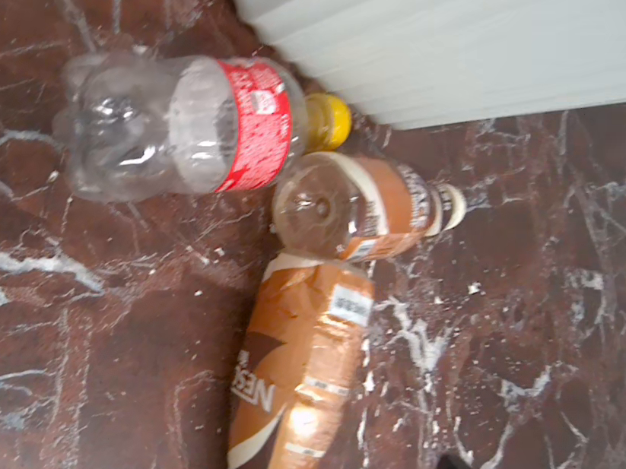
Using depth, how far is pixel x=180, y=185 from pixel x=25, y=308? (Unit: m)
It's about 0.087 m.

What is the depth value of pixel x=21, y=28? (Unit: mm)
It's roughly 207 mm from the lens.

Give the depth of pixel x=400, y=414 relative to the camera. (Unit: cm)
About 39.5 cm.

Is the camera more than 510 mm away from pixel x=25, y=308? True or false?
False

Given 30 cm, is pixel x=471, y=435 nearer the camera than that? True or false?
False

